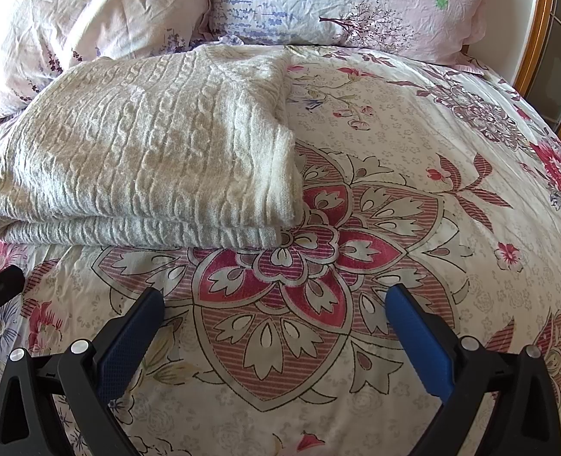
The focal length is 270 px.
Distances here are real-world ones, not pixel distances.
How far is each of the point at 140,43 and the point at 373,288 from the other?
0.35m

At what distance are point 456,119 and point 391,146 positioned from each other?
0.11 m

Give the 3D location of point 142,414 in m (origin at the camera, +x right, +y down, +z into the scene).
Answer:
(-0.054, 0.075, 0.075)

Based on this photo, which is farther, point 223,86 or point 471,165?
point 471,165

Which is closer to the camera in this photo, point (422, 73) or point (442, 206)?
point (442, 206)

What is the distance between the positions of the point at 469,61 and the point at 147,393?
606 millimetres

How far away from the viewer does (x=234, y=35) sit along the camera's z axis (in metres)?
0.27

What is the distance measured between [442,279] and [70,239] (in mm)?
198

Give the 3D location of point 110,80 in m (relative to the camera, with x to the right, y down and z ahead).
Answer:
(-0.122, -0.104, 0.139)

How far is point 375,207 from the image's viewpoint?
14.1 cm

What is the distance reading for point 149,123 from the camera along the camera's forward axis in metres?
0.11

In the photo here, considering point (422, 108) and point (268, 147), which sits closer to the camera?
point (268, 147)

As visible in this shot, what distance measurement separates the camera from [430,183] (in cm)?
15.0

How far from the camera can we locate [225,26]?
265mm

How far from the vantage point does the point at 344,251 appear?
0.12 meters

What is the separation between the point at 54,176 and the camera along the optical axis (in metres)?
0.09

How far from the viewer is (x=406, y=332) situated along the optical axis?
8.6cm

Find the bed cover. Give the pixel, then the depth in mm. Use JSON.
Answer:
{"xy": [405, 213], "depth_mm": 137}
